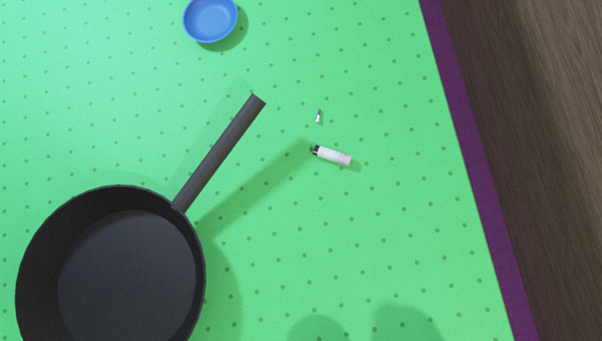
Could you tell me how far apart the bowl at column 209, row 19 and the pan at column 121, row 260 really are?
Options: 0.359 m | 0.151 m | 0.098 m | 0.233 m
0.359 m
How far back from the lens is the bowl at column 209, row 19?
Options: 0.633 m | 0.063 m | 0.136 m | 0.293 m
0.633 m
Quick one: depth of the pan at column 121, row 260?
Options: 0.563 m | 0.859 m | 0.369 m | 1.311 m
0.563 m
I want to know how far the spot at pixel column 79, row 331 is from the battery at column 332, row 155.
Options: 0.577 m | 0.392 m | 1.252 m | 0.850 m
0.392 m
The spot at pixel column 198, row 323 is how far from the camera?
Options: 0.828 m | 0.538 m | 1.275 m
0.538 m
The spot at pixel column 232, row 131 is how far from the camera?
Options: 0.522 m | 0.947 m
0.522 m
